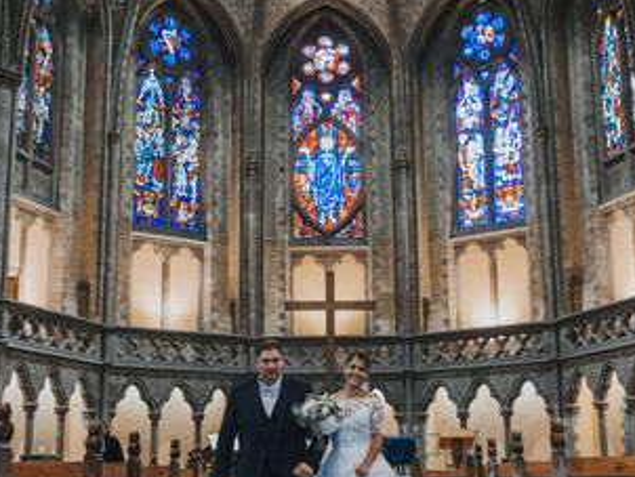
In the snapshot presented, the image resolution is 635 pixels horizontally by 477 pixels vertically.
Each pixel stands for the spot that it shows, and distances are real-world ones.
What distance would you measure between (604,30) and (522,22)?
1.78 m

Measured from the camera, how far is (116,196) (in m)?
21.9

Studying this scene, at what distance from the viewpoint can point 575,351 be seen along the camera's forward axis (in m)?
20.2

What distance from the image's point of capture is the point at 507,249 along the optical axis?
74.9 feet

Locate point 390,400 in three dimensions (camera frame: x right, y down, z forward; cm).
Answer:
(155, 345, 2248)

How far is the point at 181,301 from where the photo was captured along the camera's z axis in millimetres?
23282

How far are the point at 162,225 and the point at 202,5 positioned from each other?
5.20m

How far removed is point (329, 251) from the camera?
942 inches

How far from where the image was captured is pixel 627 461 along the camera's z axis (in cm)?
547

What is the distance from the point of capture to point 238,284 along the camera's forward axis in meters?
23.3

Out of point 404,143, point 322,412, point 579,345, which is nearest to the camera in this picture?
point 322,412

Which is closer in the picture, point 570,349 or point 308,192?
point 570,349

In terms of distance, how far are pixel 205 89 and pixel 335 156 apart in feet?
11.1

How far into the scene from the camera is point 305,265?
24.0 meters

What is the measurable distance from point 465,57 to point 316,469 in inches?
680

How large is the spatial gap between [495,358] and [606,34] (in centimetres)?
688

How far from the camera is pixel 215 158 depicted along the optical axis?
2427 centimetres

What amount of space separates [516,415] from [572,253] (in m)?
3.59

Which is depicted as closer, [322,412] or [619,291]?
[322,412]

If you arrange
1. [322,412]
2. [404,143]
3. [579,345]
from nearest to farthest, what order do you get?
[322,412] → [579,345] → [404,143]

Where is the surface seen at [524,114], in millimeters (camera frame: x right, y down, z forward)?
(4462, -2667, 22868)

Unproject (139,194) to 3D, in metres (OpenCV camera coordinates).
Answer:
(-3.86, -0.96, 23.09)
